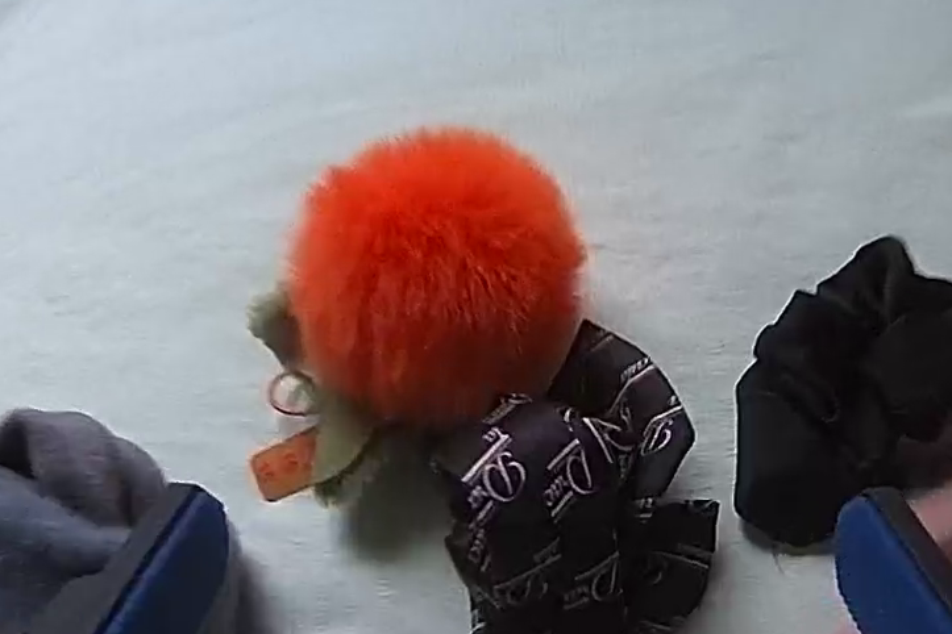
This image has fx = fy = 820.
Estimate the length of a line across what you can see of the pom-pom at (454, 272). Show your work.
Physical size ≈ 6.7 cm
Opposite edges: (291, 313), (580, 241)
Size in pixels = √((580 - 291)² + (313 - 241)²) = 298 px
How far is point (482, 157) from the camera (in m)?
0.179
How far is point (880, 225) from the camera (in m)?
0.197
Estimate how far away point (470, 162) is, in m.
0.177
